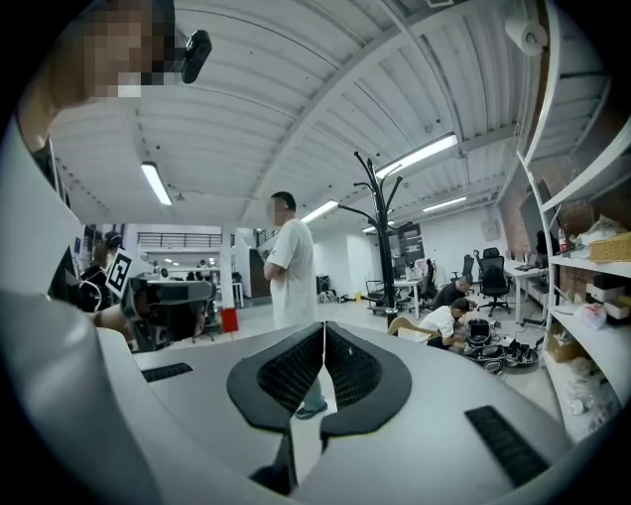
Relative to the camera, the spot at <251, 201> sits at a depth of 2.89 m.
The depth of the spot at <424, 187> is 2.95 m.
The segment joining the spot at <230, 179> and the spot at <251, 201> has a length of 0.64 m.
